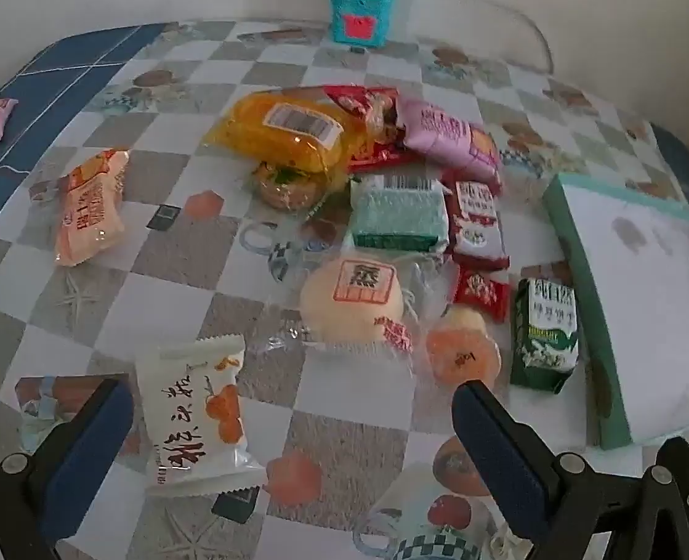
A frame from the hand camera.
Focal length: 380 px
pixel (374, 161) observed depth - 29.8 cm
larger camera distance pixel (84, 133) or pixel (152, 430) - Pixel (84, 133)
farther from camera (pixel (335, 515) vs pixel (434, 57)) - Pixel (434, 57)
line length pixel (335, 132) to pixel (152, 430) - 21.1 cm
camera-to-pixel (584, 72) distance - 44.8 cm
